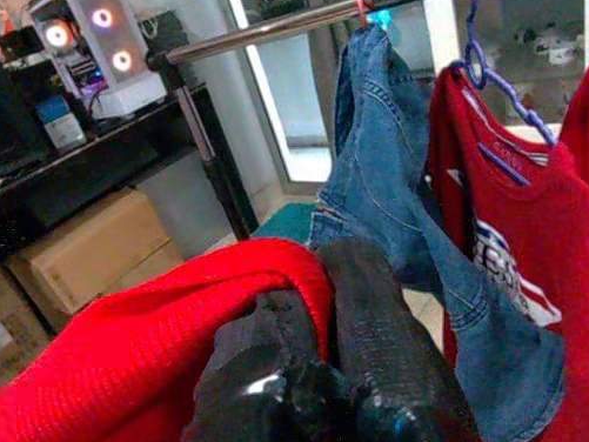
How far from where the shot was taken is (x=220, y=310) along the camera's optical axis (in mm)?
76

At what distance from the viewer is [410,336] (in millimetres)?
66

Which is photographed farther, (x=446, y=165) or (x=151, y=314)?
(x=446, y=165)

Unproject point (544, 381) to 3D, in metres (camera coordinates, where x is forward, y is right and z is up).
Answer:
(0.401, 0.213, -0.137)

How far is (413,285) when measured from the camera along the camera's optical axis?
0.454 meters

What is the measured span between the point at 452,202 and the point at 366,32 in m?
0.180

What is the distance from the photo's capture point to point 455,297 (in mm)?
413

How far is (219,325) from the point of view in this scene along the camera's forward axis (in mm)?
76

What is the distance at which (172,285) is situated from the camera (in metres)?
0.083

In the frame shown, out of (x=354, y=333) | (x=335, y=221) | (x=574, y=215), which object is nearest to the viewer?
(x=354, y=333)

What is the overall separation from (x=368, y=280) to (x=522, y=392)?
1.337ft

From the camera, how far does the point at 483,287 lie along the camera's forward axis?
0.421m

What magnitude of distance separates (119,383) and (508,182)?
0.366 metres

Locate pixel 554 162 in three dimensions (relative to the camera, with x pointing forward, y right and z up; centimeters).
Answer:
(33.2, 18.1, 4.1)

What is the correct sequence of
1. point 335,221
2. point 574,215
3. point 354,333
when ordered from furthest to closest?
point 335,221, point 574,215, point 354,333

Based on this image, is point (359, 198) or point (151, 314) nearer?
point (151, 314)

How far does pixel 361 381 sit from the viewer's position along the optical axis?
0.061m

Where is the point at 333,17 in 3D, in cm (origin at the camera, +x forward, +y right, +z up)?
(43.7, 3.5, 18.8)

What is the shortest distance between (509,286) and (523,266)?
0.036 meters

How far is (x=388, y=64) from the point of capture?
1.538ft

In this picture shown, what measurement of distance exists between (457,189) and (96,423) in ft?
1.355

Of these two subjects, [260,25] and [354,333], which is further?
[260,25]
